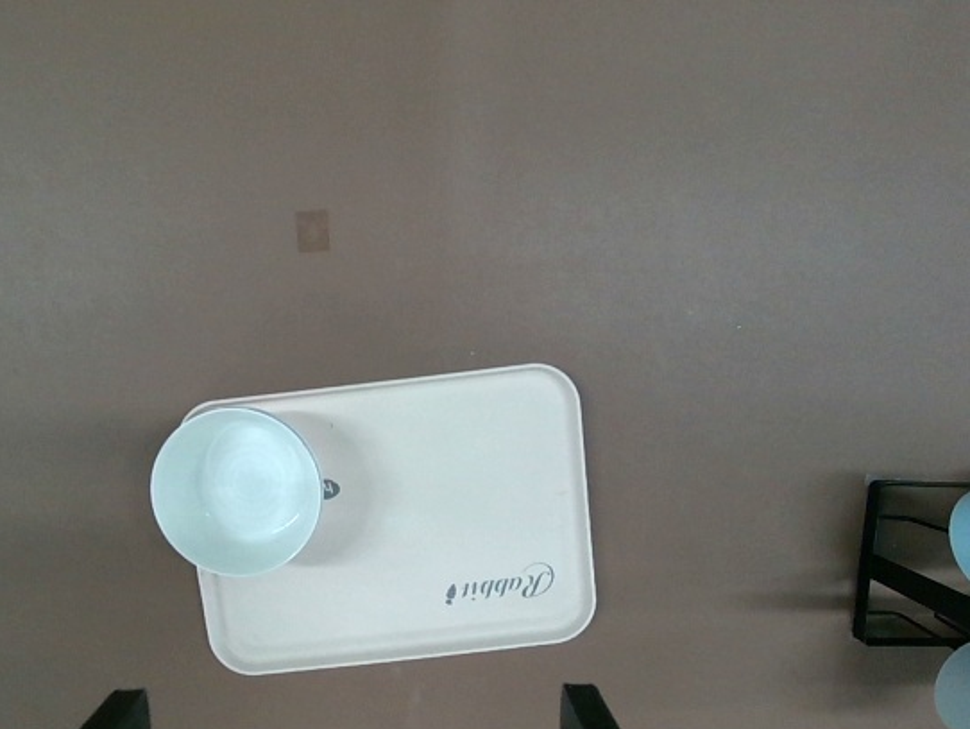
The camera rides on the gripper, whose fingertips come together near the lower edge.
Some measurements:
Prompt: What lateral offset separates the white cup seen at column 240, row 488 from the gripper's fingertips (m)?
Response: Left: 0.112 m

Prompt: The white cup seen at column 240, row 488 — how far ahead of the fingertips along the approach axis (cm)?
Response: 35.8 cm

